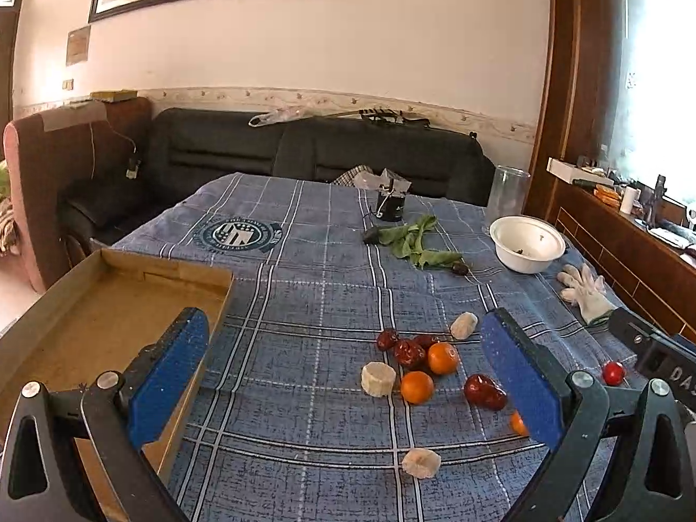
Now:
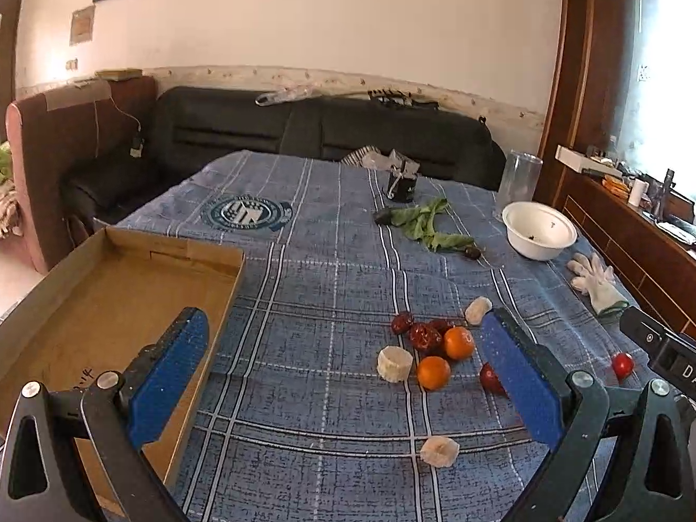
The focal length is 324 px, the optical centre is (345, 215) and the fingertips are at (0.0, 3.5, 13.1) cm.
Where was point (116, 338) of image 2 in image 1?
[110, 356]
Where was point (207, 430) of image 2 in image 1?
[196, 441]
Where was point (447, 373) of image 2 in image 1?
[430, 387]
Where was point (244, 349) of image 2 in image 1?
[232, 365]
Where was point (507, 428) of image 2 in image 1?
[492, 440]
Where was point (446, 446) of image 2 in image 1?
[426, 458]
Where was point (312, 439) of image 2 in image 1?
[297, 451]
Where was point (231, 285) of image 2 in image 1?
[220, 304]
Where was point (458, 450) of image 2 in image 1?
[440, 462]
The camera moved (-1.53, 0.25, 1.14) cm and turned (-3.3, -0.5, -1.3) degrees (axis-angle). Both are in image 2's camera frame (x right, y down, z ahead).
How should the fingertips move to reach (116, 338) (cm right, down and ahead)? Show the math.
In image 1: (110, 356)
Lens distortion: too large to triangulate
Estimated depth ≈ 23.7 cm
Right of the camera ≈ -22.1 cm
Down from the camera ≈ 11.8 cm
Offset = (right, down, depth) - fingertips = (-22.1, 11.8, 23.7) - (0.0, 3.5, 13.1) = (-22.1, 8.3, 10.6) cm
Would the fingertips close on that exact spot? no
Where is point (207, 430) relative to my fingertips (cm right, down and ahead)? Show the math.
In image 1: (196, 441)
Lens distortion: too large to triangulate
Estimated depth ≈ 19.0 cm
Right of the camera ≈ -10.6 cm
Down from the camera ≈ 16.4 cm
Offset = (right, down, depth) - fingertips = (-10.6, 16.4, 19.0) - (0.0, 3.5, 13.1) = (-10.6, 12.9, 5.9) cm
Would the fingertips close on that exact spot? no
